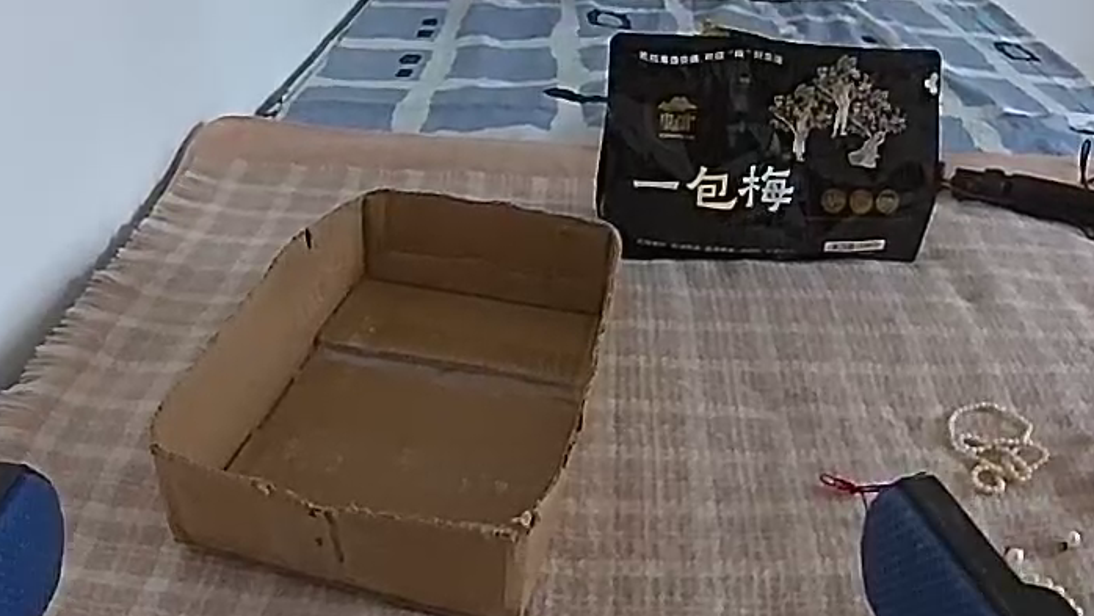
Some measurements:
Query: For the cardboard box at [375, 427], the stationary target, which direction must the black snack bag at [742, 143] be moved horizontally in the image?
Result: left
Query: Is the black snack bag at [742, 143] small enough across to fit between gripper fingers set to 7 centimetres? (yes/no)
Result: no
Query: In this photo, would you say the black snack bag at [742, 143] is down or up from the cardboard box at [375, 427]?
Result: up
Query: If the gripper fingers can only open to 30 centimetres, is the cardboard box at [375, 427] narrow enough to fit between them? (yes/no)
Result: yes
